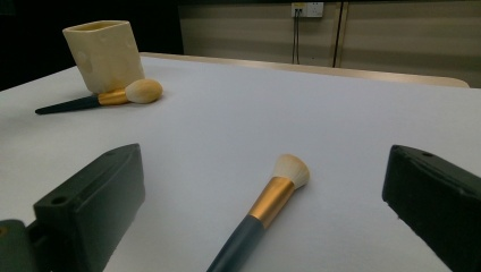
From the image, the width of the cream ceramic square cup is estimated at ten centimetres.
The camera sees the cream ceramic square cup at a depth of thirty-six centimetres.
